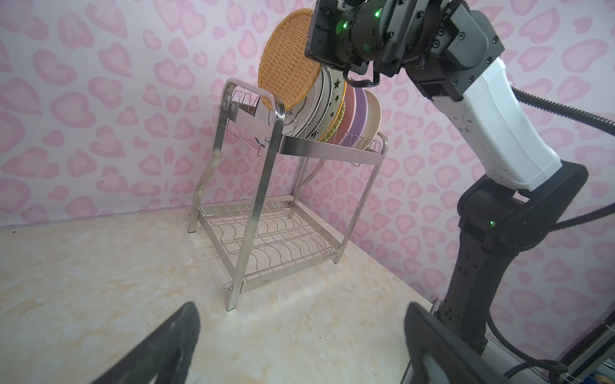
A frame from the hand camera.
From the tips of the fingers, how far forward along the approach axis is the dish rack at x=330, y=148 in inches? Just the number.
14
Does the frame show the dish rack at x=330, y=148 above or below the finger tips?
above
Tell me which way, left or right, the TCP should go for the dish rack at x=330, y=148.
right
